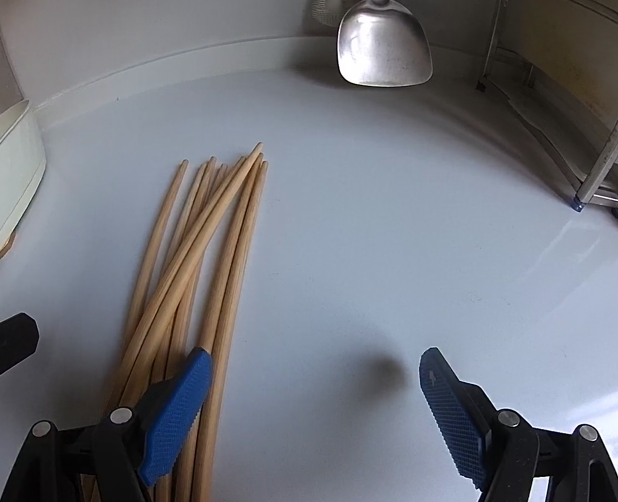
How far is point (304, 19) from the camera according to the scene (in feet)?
0.941

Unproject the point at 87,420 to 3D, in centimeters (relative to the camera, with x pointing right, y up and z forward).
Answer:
(-10.7, -7.7, 10.2)

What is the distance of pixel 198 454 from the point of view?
9.4 cm

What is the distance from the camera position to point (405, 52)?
24.4cm

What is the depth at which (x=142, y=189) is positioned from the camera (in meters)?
0.197

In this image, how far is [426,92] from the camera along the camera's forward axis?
282 mm

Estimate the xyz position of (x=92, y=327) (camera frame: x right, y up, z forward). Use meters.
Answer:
(-0.117, -0.038, 0.132)

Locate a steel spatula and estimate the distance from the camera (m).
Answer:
[382,41], 0.237 m

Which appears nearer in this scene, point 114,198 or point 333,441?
point 333,441

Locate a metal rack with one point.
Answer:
[605, 103]

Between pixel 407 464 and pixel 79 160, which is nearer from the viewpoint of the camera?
pixel 407 464

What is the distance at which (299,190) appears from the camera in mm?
185

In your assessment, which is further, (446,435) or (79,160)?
(79,160)

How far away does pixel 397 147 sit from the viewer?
21.3 centimetres

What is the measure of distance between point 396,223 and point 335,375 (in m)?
0.091

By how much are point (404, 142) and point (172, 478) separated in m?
0.251

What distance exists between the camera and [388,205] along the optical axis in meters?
0.176

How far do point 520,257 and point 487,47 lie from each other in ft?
0.918

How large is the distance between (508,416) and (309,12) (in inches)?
15.41
